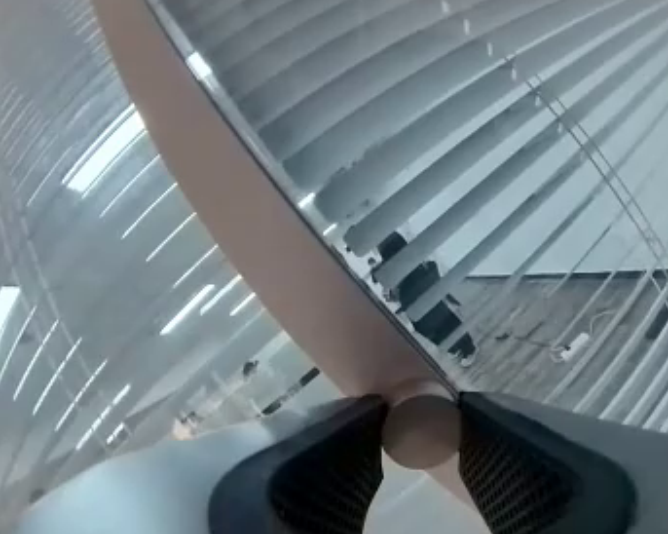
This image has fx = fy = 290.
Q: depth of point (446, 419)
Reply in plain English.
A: From the viewpoint of this photo, point (446, 419) is 0.091 m away.
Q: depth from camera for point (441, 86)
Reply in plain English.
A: The picture puts point (441, 86) at a depth of 0.137 m.
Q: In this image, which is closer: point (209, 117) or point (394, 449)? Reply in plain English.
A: Of point (209, 117) and point (394, 449), the one in front from the camera's view is point (394, 449).
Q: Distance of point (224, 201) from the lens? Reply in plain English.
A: The estimated depth of point (224, 201) from the camera is 0.119 m.
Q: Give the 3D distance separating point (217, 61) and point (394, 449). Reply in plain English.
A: As the crow flies, point (217, 61) to point (394, 449) is 0.207 m.
